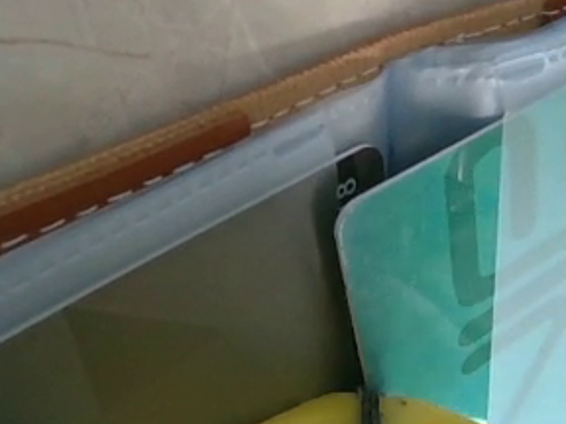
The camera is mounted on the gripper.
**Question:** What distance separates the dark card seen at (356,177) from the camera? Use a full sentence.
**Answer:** In camera coordinates, the dark card seen at (356,177) has a depth of 7.8 cm.

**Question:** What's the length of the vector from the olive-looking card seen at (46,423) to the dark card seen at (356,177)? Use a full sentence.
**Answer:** The distance separating the olive-looking card seen at (46,423) and the dark card seen at (356,177) is roughly 3.6 cm.

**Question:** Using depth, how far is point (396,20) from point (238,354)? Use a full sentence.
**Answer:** The straight-line distance between point (396,20) and point (238,354) is 3.9 cm.

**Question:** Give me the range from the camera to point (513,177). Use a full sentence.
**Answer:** Point (513,177) has a depth from the camera of 8.5 cm.

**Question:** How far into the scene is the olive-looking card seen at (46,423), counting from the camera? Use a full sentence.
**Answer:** The photo places the olive-looking card seen at (46,423) at a depth of 6.8 cm.

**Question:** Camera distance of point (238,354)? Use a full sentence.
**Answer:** Relative to the camera, point (238,354) sits at a depth of 7.8 cm.

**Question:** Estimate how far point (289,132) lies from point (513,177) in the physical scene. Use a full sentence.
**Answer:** A straight line from point (513,177) to point (289,132) would be 2.9 cm long.

